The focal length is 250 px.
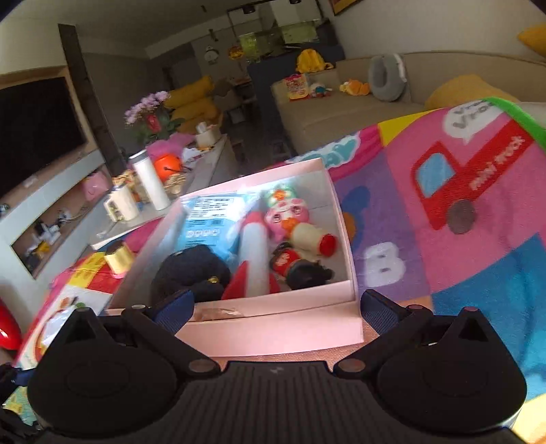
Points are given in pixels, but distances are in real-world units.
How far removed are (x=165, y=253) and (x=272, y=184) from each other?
0.148 metres

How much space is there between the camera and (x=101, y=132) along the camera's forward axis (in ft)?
8.064

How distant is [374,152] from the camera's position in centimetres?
30.9

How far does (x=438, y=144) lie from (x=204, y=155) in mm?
1336

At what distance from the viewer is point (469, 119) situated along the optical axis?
16.2 cm

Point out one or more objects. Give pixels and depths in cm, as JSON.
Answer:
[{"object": "small red-capped bottle", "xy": [314, 239], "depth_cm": 23.7}, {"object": "blue packet", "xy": [205, 225], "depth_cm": 26.6}, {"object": "pink box", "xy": [273, 328], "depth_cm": 15.1}]

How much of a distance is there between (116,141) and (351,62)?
9.898 feet

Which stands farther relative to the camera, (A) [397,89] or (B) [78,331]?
(A) [397,89]

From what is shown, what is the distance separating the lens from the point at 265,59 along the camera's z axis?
211.8 cm

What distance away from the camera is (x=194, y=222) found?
0.899 ft

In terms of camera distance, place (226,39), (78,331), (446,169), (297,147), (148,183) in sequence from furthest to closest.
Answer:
(226,39)
(297,147)
(148,183)
(446,169)
(78,331)

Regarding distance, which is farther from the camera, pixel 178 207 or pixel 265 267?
pixel 178 207

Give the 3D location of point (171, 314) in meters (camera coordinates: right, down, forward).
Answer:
(-0.045, 0.036, 0.099)

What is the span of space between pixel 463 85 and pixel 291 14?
3573 mm

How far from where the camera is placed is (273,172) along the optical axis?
297mm

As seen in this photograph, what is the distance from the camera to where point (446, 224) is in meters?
0.173

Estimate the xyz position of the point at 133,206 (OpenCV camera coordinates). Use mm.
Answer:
(-560, -91, 880)

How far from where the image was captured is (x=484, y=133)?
0.475ft
